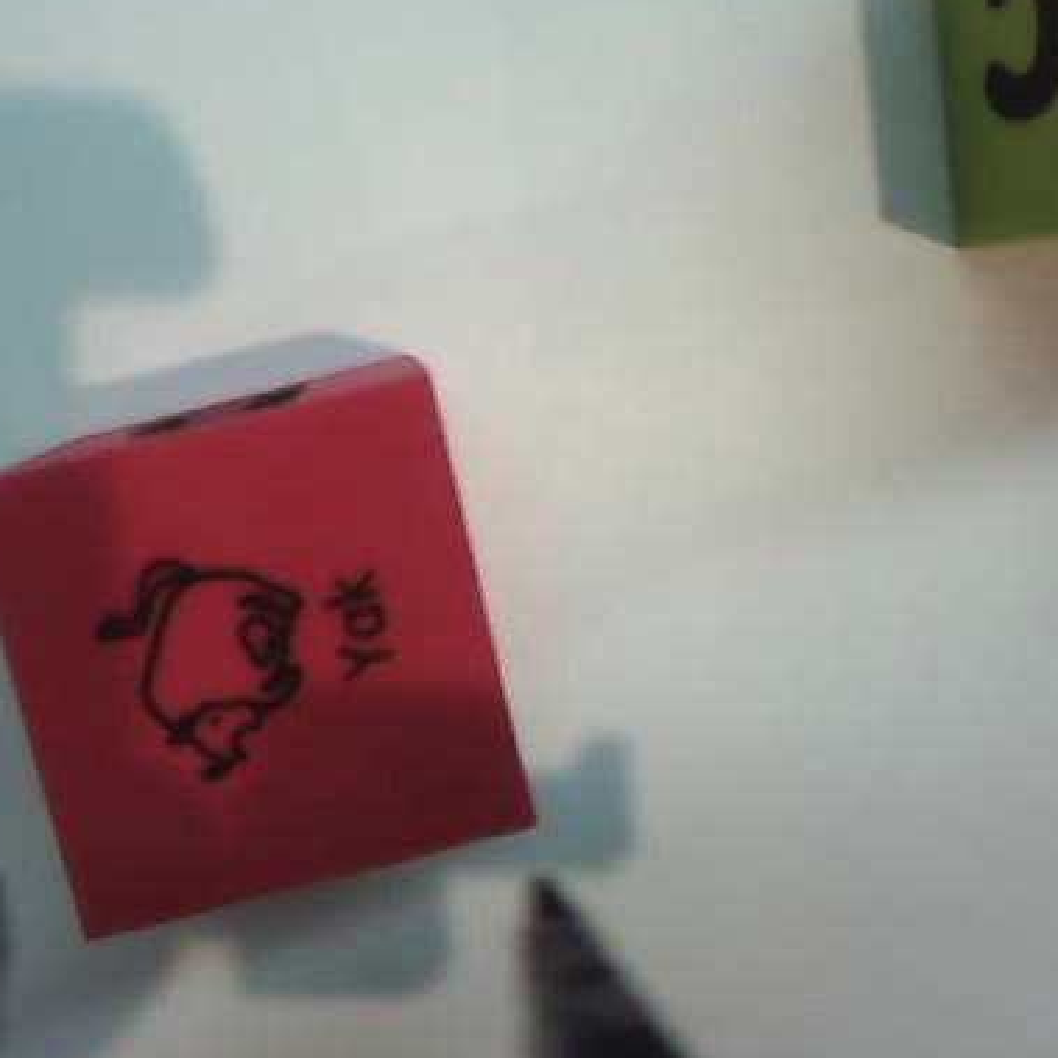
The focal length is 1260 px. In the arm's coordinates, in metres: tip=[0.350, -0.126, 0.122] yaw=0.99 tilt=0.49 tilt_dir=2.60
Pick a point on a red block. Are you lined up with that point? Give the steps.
Red block: at (235, 595)
Going straight down, the gripper lands at: (298, 775)
Offset right in the picture ≈ -0.008 m
Offset up in the picture ≈ 0.019 m
Picture right, in the arm's axes = (cos(yaw), sin(yaw)) = (cos(0.99), sin(0.99)) = (0.549, 0.836)
Picture up, in the arm's axes = (-sin(yaw), cos(yaw)) = (-0.836, 0.549)
Move = offset right × picture right + offset up × picture up = -0.008 × (0.549, 0.836) + 0.019 × (-0.836, 0.549) = (-0.020, 0.004) m
Goal = tip + move = (0.350, -0.126) + (-0.020, 0.004) = (0.330, -0.122) m
Length of the move = √((-0.020)² + 0.004²) = 0.02040 m
Lined up (within 0.02 m)? 0.02040 ≥ 0.02, so no
